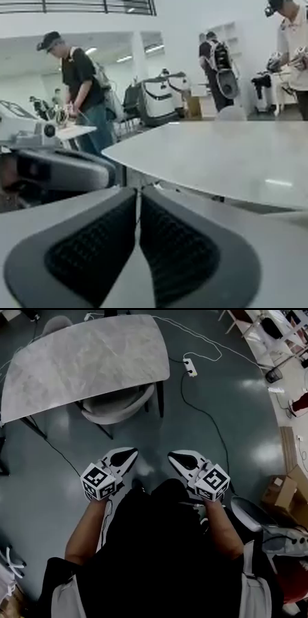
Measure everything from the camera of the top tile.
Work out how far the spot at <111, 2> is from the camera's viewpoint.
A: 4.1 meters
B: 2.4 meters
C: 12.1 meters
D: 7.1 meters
A

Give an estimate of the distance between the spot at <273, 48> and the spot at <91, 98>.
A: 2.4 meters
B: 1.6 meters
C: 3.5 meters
C

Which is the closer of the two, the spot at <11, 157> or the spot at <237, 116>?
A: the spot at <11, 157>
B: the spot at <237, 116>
A

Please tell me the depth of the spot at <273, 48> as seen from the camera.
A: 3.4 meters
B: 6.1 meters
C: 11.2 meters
A

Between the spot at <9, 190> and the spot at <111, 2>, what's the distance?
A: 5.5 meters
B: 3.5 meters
A

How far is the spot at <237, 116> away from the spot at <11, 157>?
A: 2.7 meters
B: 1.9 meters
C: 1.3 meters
C

